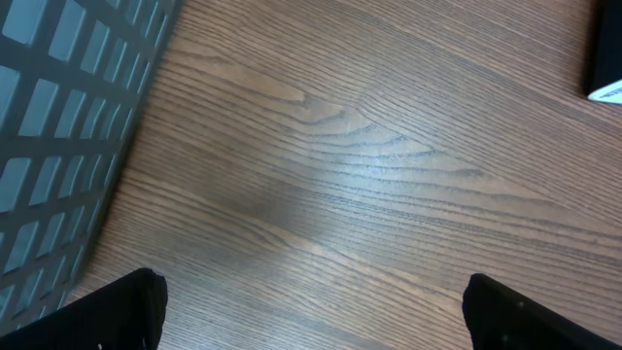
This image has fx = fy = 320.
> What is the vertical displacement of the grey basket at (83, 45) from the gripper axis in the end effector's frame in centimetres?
6.3 cm up.
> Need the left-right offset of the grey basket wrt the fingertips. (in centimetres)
10.9 cm left.
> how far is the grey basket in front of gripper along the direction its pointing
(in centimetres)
Roughly 9.1 cm.
